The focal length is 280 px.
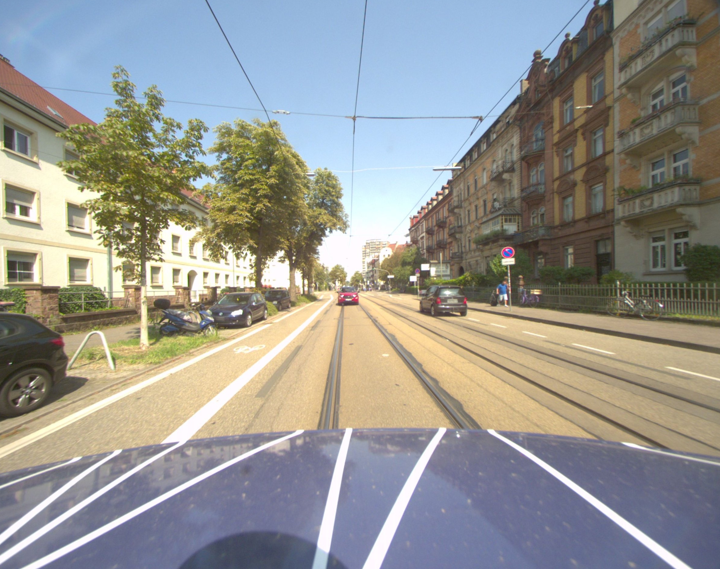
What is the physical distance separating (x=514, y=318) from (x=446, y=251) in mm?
35459

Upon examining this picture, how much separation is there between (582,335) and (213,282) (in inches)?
1276

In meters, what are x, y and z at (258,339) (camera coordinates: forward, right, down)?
(9.41, -3.57, 1.90)

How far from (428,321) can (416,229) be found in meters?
58.7

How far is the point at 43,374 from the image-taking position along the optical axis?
3.75 meters

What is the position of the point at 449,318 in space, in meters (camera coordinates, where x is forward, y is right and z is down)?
(12.72, 4.00, 1.57)

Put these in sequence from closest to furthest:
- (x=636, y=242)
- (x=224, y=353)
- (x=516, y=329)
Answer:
(x=224, y=353) < (x=516, y=329) < (x=636, y=242)

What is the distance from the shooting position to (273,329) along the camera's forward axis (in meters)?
11.7

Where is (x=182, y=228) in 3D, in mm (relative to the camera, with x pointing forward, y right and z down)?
(7680, -5071, -1586)

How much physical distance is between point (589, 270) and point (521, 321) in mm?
7627

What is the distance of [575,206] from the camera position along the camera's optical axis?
2092 cm

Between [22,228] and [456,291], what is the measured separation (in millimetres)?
20724

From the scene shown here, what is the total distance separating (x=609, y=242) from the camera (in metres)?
19.5

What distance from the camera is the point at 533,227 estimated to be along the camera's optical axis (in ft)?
78.5

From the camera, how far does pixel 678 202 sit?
1373 centimetres

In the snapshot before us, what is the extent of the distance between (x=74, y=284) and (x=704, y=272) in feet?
103

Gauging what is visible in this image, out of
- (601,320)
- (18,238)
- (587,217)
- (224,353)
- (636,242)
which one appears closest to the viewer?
(224,353)

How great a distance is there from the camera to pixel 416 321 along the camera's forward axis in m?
11.8

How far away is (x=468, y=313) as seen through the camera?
12.9 meters

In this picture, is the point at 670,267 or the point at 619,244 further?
the point at 619,244

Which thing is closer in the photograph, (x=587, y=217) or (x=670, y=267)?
(x=670, y=267)

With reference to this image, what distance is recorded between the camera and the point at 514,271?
19.0 meters

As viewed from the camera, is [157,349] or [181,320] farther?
[181,320]
